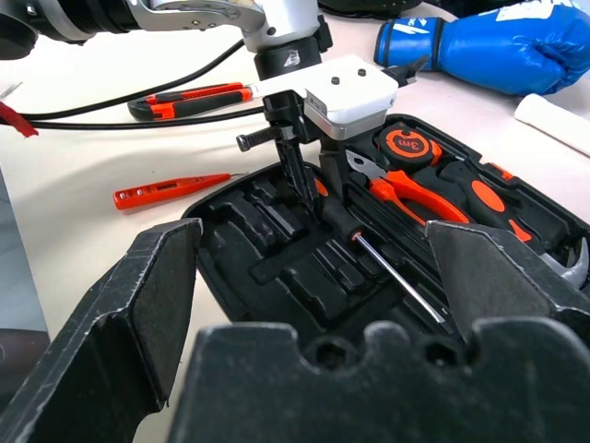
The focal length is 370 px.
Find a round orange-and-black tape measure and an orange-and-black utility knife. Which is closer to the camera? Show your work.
Round orange-and-black tape measure: at (406, 144), depth ≈ 36.2 cm
Orange-and-black utility knife: at (189, 98), depth ≈ 41.6 cm
Compare the depths: 36.2 < 41.6
Closer: round orange-and-black tape measure
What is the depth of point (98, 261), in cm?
28.3
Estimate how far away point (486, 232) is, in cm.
7.7
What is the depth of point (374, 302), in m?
0.258
